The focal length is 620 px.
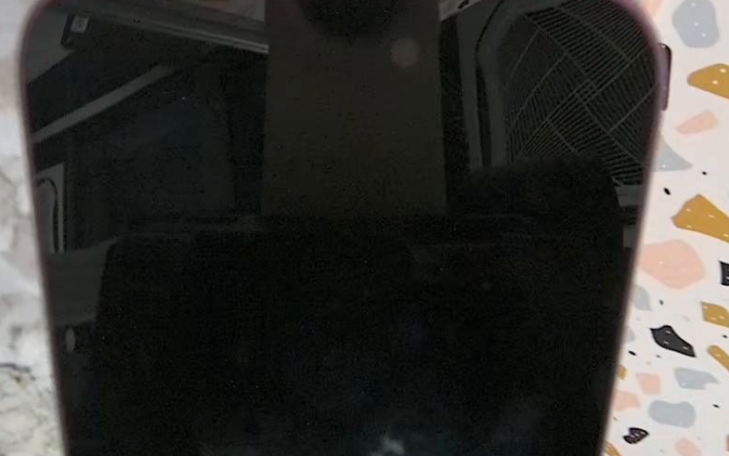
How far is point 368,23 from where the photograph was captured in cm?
6.6

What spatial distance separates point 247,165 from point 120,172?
0.047ft

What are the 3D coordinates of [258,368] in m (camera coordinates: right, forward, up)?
(-0.014, 0.079, -0.016)

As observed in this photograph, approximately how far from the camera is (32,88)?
0.214 feet

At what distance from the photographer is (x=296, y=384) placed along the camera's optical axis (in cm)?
8.0

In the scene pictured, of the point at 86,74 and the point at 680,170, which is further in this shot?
the point at 680,170

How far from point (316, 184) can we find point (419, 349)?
2.4 centimetres

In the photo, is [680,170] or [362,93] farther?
[680,170]

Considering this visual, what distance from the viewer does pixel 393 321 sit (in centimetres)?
7.8

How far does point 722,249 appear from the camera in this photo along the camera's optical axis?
554 millimetres

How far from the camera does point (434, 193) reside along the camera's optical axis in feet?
0.239

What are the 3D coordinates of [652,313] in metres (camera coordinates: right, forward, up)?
(0.287, 0.651, -0.079)

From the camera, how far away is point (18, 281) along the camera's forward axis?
0.197 m

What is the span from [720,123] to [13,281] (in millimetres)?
496

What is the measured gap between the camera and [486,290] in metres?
0.078

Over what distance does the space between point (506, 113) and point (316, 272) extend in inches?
1.10

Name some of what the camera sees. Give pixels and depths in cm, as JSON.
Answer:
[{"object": "purple-edged black phone", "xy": [337, 236], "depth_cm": 7.4}]
